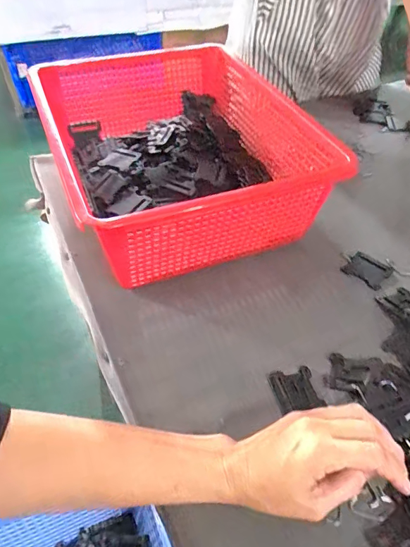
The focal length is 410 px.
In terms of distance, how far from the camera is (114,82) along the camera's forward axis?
66.7cm

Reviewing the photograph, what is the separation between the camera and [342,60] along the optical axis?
814mm

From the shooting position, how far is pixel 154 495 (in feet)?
0.996

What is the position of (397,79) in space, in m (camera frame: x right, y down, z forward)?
(0.417, -0.420, 0.894)

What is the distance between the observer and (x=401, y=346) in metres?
0.434

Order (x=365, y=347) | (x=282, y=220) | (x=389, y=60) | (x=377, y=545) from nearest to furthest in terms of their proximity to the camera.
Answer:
(x=377, y=545) → (x=365, y=347) → (x=282, y=220) → (x=389, y=60)

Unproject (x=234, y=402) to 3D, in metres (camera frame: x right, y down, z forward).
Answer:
(0.029, 0.124, 0.395)

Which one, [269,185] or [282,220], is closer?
[269,185]

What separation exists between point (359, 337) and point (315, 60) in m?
0.577

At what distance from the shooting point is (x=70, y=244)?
511 mm

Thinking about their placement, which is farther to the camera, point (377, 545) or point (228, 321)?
point (228, 321)

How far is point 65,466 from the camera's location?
11.39 inches

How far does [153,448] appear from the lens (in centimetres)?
30.6

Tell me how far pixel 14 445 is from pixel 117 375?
13.5cm

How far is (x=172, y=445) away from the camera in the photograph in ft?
1.024

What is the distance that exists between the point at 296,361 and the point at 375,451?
144 mm

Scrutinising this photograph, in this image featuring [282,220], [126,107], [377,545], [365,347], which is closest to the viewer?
[377,545]

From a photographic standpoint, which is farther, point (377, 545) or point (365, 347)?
point (365, 347)

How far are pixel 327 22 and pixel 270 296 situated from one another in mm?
536

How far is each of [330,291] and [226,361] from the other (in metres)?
0.155

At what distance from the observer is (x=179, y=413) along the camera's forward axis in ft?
1.264

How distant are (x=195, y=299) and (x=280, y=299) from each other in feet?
0.322

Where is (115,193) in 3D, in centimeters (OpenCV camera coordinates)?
(-12.1, -10.8, 55.7)
